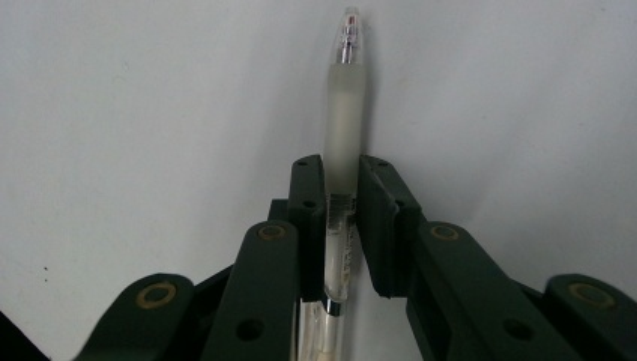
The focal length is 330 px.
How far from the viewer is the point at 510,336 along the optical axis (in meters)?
0.048

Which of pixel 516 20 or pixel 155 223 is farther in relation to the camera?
pixel 155 223

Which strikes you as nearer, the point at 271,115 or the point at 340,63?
the point at 340,63

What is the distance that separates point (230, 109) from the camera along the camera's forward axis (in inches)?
4.83

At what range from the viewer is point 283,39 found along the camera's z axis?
0.109 metres

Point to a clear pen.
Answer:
(341, 136)

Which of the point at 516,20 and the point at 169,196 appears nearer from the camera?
the point at 516,20

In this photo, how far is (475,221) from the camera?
3.83 inches

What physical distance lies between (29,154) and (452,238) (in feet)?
0.720

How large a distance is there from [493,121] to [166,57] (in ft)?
0.398

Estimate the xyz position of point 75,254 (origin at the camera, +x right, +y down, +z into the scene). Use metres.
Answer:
(-0.134, 0.041, 0.179)

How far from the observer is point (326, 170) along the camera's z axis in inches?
3.69

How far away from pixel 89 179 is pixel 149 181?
4.2cm

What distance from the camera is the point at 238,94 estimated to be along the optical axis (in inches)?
4.73

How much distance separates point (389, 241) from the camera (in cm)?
7.7

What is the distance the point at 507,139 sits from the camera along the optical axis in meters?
0.090

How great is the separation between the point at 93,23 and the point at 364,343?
174 millimetres

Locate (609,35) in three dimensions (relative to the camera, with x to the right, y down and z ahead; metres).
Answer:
(0.070, -0.035, 0.078)
